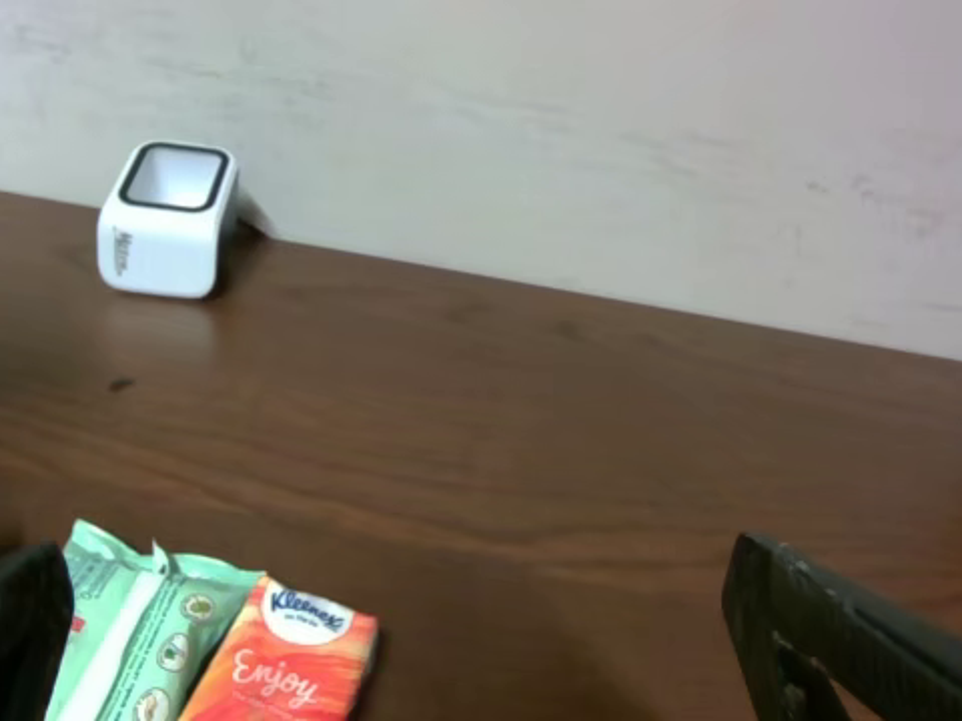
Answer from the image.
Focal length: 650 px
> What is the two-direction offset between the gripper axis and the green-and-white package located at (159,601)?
8.3cm left and 10.7cm down
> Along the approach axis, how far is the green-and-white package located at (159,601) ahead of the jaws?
10.4cm
